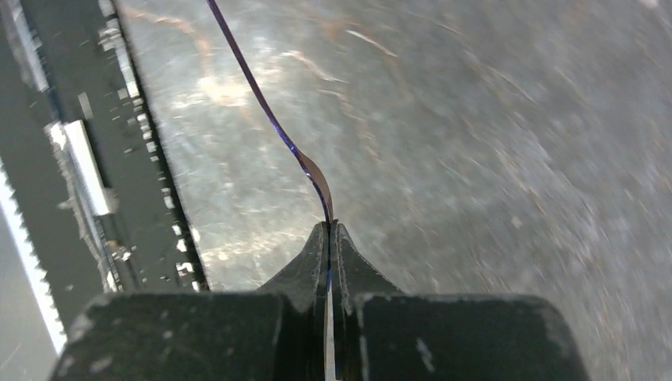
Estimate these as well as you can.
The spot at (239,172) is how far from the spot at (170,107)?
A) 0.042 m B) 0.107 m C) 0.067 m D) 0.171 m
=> C)
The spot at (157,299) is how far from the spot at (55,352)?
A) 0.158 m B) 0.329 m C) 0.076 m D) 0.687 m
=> B)
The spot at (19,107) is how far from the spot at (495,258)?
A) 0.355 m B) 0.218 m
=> A)
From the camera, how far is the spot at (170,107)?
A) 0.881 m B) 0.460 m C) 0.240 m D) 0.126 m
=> C)
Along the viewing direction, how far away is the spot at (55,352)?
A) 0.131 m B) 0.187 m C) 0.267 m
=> C)
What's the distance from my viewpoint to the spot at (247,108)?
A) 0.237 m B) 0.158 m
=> A)
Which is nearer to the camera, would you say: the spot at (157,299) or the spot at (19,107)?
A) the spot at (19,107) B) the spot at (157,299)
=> B)
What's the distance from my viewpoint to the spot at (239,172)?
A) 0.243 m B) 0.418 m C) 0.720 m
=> A)
